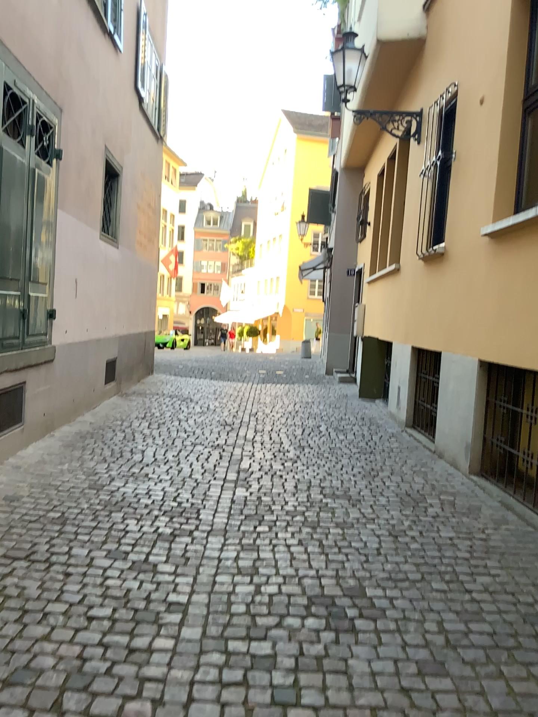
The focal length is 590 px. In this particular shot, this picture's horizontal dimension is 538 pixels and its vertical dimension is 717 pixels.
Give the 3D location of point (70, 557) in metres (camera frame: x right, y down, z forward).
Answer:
(-1.01, 1.05, 3.02)

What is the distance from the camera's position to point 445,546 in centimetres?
339

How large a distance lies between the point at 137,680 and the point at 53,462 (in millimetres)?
2785

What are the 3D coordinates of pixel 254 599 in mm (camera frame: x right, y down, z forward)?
(-59, 1129, 2695)

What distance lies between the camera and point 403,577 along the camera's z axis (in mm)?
2969

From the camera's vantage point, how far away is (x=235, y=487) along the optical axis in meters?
4.37

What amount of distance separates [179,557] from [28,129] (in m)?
3.58

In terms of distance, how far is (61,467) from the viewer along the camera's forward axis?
445cm

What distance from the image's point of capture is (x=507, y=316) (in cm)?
459

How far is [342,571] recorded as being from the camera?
3.02m

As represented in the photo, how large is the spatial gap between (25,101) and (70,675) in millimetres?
4147

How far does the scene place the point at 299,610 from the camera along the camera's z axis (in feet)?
8.53

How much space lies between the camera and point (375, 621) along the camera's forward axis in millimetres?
2523

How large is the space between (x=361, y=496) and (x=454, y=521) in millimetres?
689

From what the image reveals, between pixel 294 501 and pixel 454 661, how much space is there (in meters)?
1.92

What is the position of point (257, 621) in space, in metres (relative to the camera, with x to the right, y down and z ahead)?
(-0.04, 1.14, 2.50)

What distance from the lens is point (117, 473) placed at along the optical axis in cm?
447
